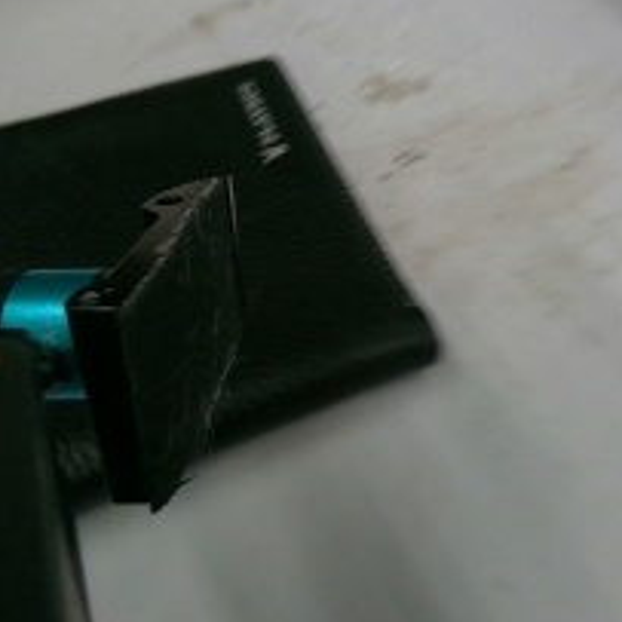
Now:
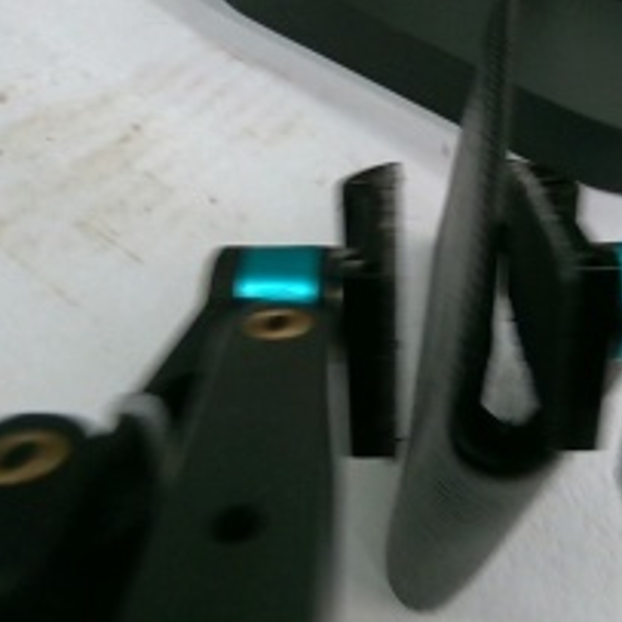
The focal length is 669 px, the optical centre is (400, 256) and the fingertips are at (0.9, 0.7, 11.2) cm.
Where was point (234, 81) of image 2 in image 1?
out of view
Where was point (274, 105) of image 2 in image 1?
out of view
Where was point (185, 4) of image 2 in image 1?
out of view
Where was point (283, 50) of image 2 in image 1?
out of view
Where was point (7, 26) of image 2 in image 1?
out of view
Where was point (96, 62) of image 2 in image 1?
[526, 58]
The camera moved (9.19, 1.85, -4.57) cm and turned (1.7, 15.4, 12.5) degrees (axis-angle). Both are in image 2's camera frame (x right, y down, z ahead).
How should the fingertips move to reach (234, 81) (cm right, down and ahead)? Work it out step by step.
Same point in image 1: out of view, so can't triangulate
Estimated depth ~ 27.1 cm
Right of the camera = (x - centre x) * depth / focal length = (234 - 400) * 27.1 / 669 = -6.7 cm
Down from the camera = (y - centre y) * depth / focal length = (81 - 256) * 27.1 / 669 = -7.1 cm
Offset = (right, down, depth) - fingertips = (-6.7, -7.1, 27.1) - (0.9, 0.7, 11.2) = (-7.6, -7.8, 15.9) cm
Between the fingers? no
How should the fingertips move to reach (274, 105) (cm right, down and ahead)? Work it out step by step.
Same point in image 1: out of view, so can't triangulate
Estimated depth ~ 26.3 cm
Right of the camera = (x - centre x) * depth / focal length = (274 - 400) * 26.3 / 669 = -5.0 cm
Down from the camera = (y - centre y) * depth / focal length = (105 - 256) * 26.3 / 669 = -5.9 cm
Offset = (right, down, depth) - fingertips = (-5.0, -5.9, 26.3) - (0.9, 0.7, 11.2) = (-5.9, -6.6, 15.1) cm
Between the fingers? no
